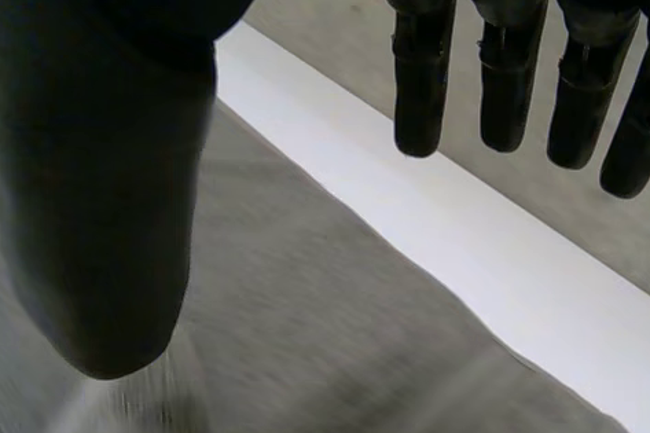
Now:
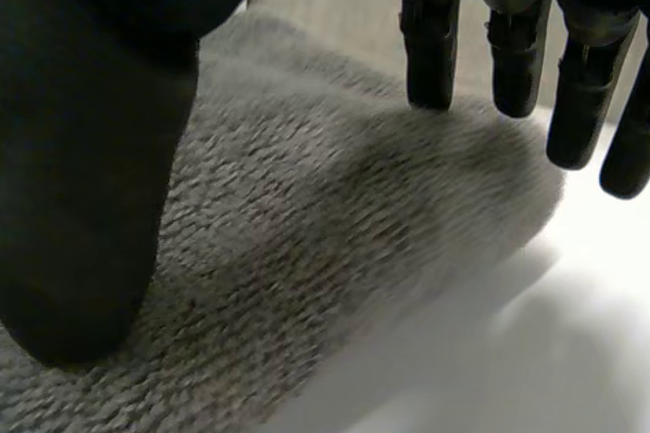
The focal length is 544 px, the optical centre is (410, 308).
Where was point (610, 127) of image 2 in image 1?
[453, 164]
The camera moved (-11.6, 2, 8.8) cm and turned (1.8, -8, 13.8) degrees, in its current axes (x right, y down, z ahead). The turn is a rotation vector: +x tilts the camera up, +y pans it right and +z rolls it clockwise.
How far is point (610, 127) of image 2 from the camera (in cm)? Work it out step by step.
Same point in image 1: (453, 164)
Lens distortion: small
Corrected for the turn = (453, 164) rotated by (-1.8, 8, -13.8) degrees = (495, 165)
Disparity in x = 495 - 610 = -115 px
Pixels from centre = 495 - 410 = 85 px
Depth = (focal length · move right - pixels from centre · move ahead) / disparity = (544 · (-11.6) - 85 · 8.8) / (-115) = (-6310.4 - 748) / (-115) = -7058.4 / (-115) = 61.4 cm
